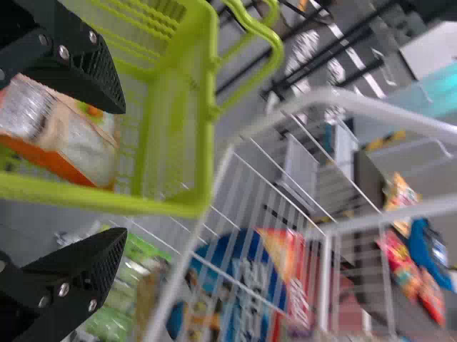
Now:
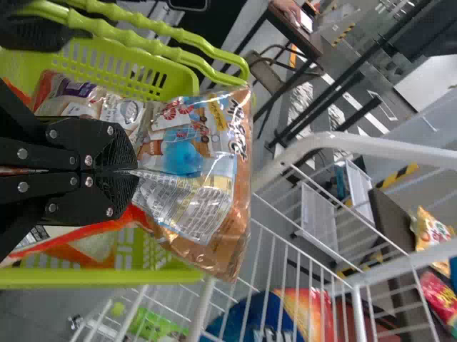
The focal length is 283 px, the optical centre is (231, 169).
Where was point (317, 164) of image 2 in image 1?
[308, 119]
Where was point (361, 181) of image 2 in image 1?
[348, 141]
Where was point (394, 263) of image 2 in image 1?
[363, 220]
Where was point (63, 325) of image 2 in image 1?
[50, 240]
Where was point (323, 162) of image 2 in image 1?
[314, 117]
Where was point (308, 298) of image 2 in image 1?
[284, 238]
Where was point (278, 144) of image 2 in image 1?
[272, 93]
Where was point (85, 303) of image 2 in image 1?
[71, 223]
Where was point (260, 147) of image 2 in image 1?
[255, 93]
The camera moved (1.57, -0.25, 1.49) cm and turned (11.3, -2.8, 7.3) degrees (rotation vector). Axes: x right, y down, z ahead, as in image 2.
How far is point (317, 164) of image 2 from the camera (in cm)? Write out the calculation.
Same point in image 1: (308, 119)
Lens distortion: small
Corrected for the turn = (308, 119) rotated by (-11.3, 2.8, -7.3) degrees = (318, 165)
Disparity in x = 318 − 317 = 1 px, too small to triangulate
Depth ≈ 279.5 cm
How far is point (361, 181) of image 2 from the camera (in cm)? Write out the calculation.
Same point in image 1: (348, 141)
Lens distortion: small
Corrected for the turn = (348, 141) rotated by (-11.3, 2.8, -7.3) degrees = (363, 181)
Disparity in x = 363 − 361 = 2 px, too small to triangulate
Depth ≈ 196.3 cm
